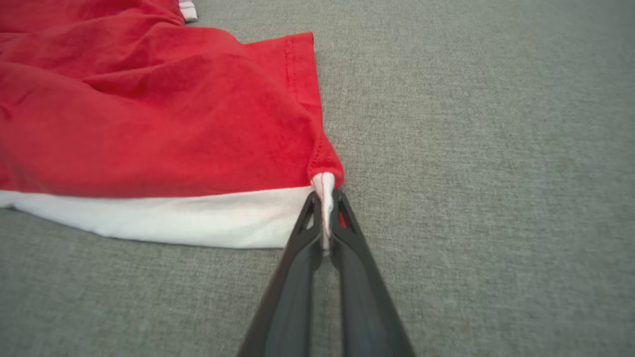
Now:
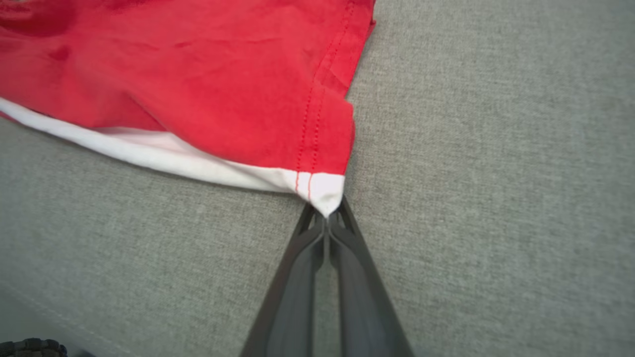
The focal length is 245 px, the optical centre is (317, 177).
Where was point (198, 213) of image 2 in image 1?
[141, 329]
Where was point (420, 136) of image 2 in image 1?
[387, 215]
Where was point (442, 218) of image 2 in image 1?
[420, 313]
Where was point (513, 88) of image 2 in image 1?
[471, 155]
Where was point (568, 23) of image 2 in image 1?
[513, 82]
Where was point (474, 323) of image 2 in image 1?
out of view
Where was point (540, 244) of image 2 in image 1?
[522, 332]
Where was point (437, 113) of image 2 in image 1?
[401, 188]
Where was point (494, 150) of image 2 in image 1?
[462, 227]
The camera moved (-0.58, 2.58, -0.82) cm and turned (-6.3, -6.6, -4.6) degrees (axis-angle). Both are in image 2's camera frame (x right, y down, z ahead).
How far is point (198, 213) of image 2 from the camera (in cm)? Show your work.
Match in image 1: (141, 329)
Lens distortion: too large to triangulate
Estimated depth: about 11.0 cm
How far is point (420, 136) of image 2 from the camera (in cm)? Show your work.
Match in image 1: (387, 215)
Lens distortion: small
Corrected for the turn = (387, 215) rotated by (6.3, 6.6, 4.6) degrees = (415, 196)
Disparity in y = 196 - 136 = 60 px
Pixels from centre = 196 - 177 = 19 px
Depth = (focal length * move down - pixels from centre * move ahead) / disparity = (245 * 2.58 - 19 * (-0.82)) / 60 = (632.1 - (-15.58)) / 60 = 647.68 / 60 = 10.8 cm
